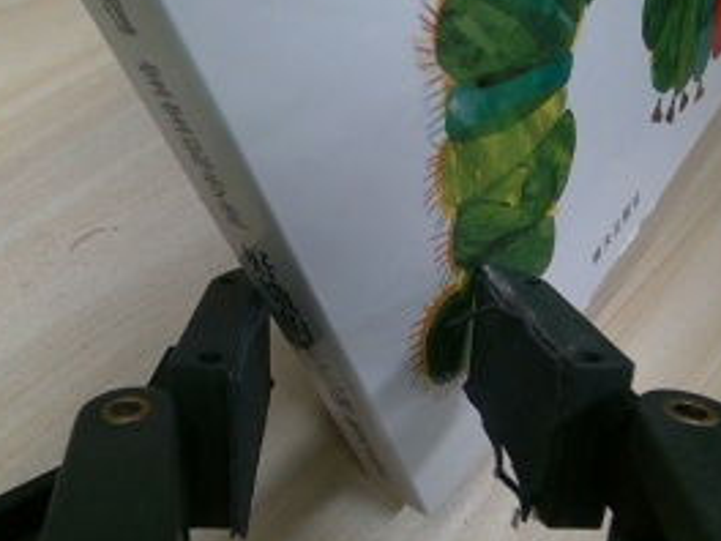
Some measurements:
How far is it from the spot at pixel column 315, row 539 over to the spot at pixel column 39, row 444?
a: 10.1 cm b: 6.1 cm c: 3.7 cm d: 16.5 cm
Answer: b: 6.1 cm
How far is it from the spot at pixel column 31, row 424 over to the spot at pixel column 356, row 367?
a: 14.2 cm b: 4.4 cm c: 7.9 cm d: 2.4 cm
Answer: c: 7.9 cm
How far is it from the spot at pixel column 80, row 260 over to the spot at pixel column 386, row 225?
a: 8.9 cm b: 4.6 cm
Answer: a: 8.9 cm
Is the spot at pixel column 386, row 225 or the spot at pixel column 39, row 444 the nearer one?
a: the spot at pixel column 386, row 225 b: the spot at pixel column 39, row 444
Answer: a: the spot at pixel column 386, row 225
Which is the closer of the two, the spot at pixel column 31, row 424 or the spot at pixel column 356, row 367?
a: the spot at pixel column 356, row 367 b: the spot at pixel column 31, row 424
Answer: a: the spot at pixel column 356, row 367
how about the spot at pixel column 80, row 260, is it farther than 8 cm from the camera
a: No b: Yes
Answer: b: Yes
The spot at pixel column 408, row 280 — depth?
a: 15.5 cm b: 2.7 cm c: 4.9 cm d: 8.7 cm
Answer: d: 8.7 cm
